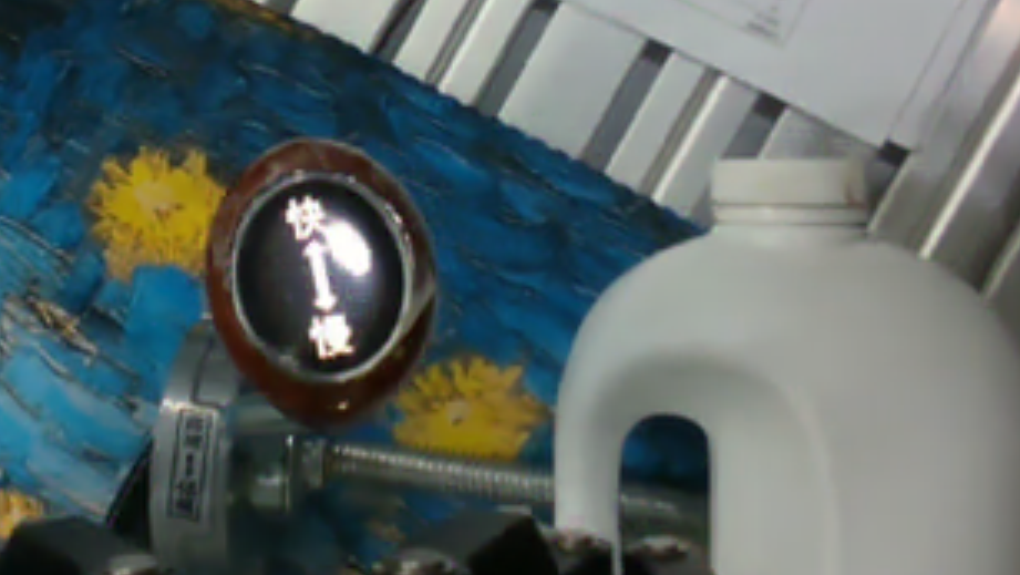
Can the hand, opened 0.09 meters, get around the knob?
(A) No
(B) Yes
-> B
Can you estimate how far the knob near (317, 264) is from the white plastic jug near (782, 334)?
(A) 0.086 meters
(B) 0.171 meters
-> B
